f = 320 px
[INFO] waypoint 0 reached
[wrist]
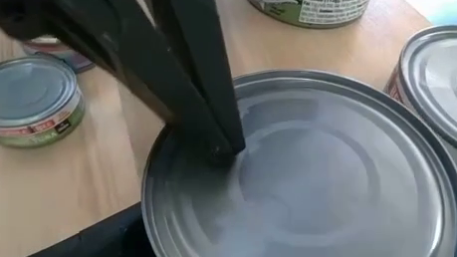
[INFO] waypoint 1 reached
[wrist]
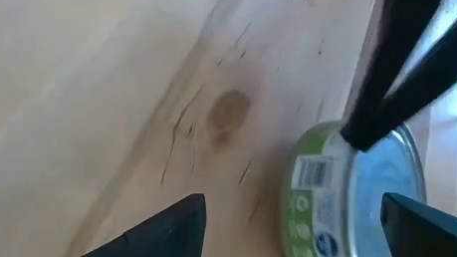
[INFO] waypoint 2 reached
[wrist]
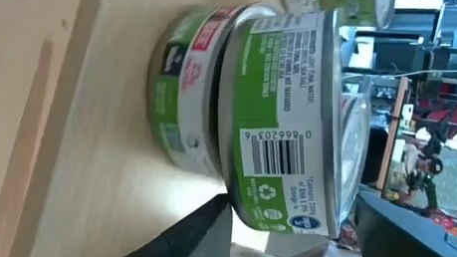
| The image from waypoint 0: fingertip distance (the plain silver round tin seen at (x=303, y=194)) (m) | 0.02 |
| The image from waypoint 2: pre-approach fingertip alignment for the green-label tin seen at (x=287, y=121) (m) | 0.00 left / 0.03 up |
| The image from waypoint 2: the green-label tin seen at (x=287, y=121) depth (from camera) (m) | 0.10 |
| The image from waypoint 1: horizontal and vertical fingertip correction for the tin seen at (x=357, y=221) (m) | 0.02 right / 0.01 down |
